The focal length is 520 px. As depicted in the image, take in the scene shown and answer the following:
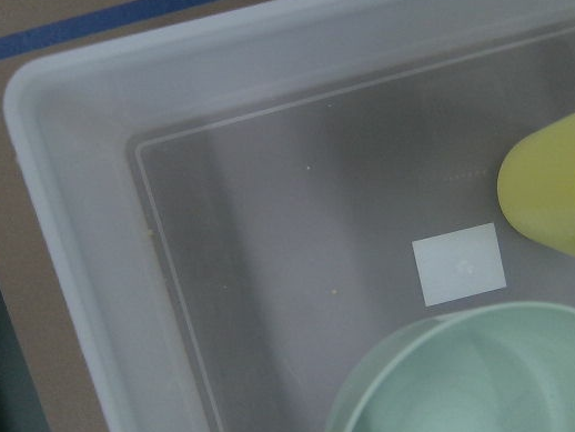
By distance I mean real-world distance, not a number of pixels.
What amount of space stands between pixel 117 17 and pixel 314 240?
14.5cm

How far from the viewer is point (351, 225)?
264mm

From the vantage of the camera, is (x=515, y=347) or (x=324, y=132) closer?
(x=515, y=347)

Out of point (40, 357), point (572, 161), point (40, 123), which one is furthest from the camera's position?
point (40, 357)

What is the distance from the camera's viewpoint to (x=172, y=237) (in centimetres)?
25.7

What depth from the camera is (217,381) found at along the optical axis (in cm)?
26.1

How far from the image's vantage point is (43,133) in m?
0.169

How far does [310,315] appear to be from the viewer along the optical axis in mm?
264

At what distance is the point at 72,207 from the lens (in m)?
0.238

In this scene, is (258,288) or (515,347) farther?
(258,288)

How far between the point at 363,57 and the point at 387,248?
98 millimetres

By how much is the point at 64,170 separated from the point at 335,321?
148mm

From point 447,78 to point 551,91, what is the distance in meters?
0.056

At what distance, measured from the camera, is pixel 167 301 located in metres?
0.257

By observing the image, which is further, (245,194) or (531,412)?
(245,194)

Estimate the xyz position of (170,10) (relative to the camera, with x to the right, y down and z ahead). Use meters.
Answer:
(-0.057, -0.100, 0.253)

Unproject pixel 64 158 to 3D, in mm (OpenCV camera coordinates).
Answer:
(-97, -25, 226)

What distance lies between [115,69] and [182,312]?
132 mm

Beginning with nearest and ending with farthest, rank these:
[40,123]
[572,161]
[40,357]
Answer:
[40,123] → [572,161] → [40,357]

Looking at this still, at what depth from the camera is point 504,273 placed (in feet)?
0.894

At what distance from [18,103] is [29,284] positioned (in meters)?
0.129

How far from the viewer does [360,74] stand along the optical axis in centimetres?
26.2

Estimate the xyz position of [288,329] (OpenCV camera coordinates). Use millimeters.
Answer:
(0, 58, 263)
